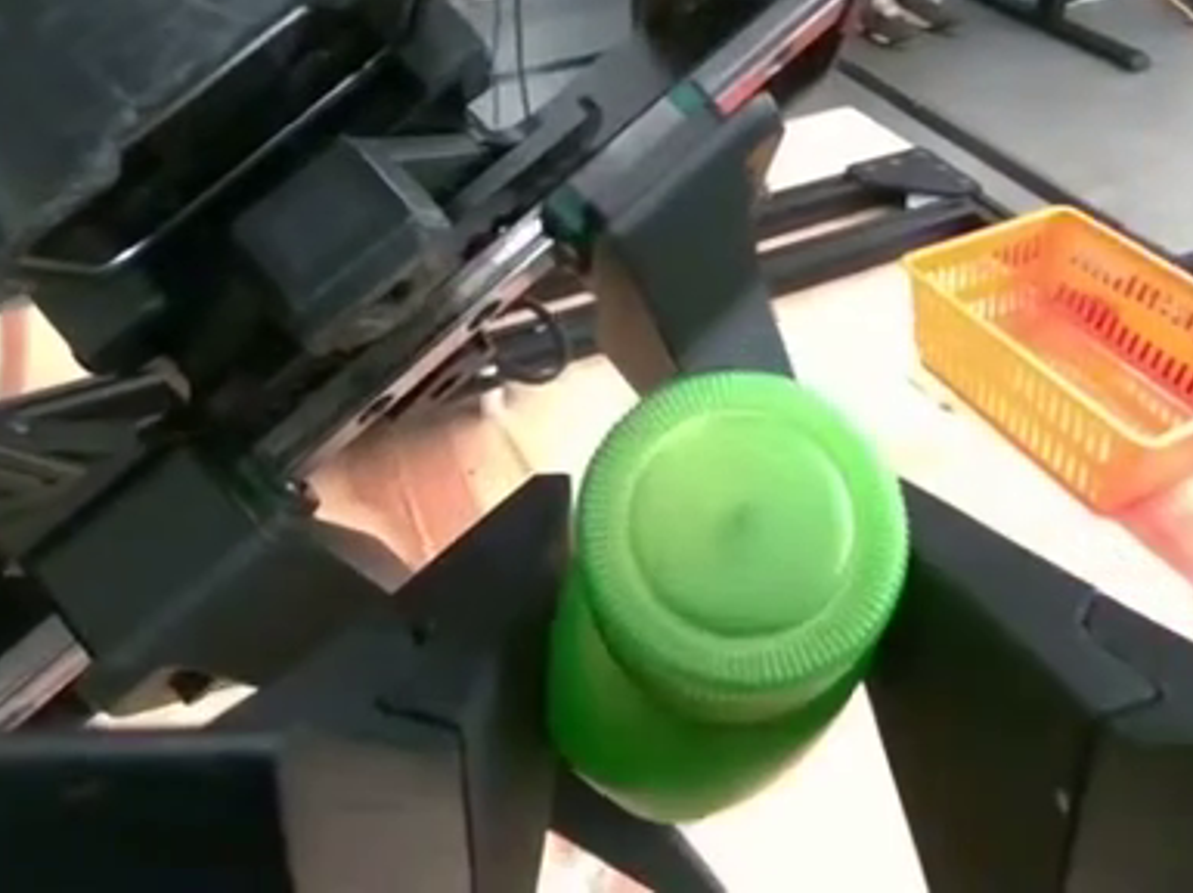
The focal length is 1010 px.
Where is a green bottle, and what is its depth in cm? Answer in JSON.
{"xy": [732, 593], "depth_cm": 7.0}
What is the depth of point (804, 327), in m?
0.54
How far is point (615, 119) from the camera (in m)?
0.14
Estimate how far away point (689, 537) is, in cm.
7.1
